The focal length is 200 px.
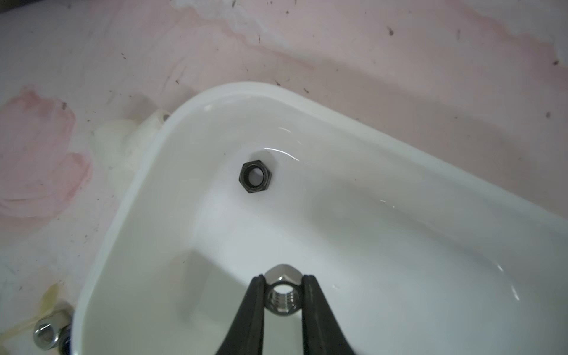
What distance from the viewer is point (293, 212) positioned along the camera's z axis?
0.475ft

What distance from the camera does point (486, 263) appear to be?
13.2 centimetres

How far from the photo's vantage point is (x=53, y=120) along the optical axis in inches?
6.65

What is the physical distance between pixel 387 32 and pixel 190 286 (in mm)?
232

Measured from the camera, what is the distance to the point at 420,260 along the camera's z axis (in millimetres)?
136

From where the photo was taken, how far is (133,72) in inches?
6.51

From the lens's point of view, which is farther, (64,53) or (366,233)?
(64,53)

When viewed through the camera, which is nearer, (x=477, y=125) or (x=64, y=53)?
(x=477, y=125)

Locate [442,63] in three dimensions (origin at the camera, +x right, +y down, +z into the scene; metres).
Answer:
(0.119, -0.076, 0.146)

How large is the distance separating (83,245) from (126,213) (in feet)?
0.348

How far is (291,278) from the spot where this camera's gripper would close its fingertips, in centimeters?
1.0

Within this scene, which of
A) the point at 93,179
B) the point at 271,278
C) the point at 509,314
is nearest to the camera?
the point at 271,278

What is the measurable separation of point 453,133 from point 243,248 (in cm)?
17.0

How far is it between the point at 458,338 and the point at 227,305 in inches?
6.23

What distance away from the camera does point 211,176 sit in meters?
0.148

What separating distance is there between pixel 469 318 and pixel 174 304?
0.203 meters

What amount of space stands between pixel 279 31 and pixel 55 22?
20.0 centimetres

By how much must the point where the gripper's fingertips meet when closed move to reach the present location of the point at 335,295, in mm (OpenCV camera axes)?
(38, 28, 45)

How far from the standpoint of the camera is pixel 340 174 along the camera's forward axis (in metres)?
0.143

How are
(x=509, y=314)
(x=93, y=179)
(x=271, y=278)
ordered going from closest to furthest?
(x=271, y=278) → (x=509, y=314) → (x=93, y=179)

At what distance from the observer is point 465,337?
132mm

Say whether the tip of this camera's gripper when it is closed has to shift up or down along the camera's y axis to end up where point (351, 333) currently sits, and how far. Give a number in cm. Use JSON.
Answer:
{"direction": "down", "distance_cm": 5.2}

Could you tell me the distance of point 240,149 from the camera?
148 mm

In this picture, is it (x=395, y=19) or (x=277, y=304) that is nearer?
(x=277, y=304)

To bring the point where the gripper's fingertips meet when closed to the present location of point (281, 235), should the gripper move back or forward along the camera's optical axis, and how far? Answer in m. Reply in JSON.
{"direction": "forward", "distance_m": 0.050}

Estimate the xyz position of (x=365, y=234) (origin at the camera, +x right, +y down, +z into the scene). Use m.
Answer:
(0.059, 0.039, 0.140)

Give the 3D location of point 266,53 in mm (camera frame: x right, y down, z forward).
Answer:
(-12, -89, 157)
